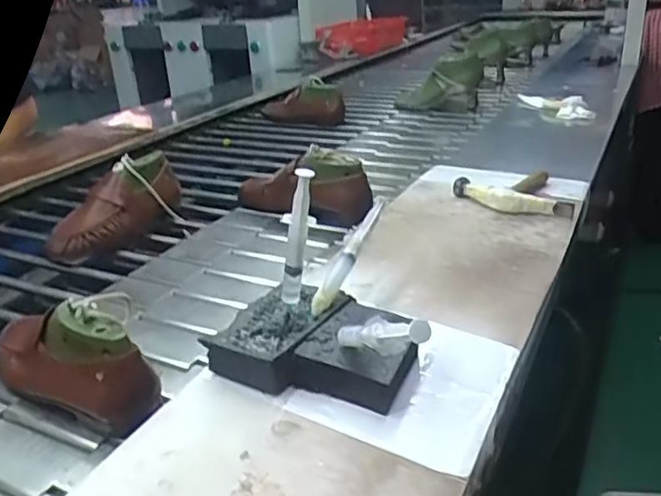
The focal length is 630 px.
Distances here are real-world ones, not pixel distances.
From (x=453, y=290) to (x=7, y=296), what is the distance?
1.928ft

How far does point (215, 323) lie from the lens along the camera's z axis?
0.755 m

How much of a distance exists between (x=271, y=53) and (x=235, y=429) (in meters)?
2.119

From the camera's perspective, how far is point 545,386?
1289 millimetres

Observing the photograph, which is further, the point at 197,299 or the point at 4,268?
the point at 4,268

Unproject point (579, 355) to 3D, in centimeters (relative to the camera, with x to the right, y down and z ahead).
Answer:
(50.7, 21.8, 128.2)

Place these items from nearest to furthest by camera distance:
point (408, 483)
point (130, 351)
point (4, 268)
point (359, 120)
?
point (408, 483), point (130, 351), point (4, 268), point (359, 120)

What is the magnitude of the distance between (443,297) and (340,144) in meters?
0.900

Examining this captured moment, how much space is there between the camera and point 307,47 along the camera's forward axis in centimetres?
248.6

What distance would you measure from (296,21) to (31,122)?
1264 mm

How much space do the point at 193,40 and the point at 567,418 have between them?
1.965 meters

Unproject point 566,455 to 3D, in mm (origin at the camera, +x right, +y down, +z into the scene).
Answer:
(482, 424, 1286)

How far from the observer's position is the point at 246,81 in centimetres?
248.5

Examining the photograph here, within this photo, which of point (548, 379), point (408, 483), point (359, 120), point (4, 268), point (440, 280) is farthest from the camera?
point (359, 120)

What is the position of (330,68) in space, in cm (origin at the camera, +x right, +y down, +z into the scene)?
(0.2, -68.5, 240.8)

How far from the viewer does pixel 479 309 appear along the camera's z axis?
61.5cm

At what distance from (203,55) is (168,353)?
203.0 centimetres

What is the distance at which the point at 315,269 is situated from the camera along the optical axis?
87.4 cm

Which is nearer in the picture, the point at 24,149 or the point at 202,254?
the point at 202,254

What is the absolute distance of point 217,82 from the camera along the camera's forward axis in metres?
2.525

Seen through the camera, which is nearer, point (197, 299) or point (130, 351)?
point (130, 351)

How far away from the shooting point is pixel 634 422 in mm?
1284

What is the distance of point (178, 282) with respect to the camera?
0.862 meters
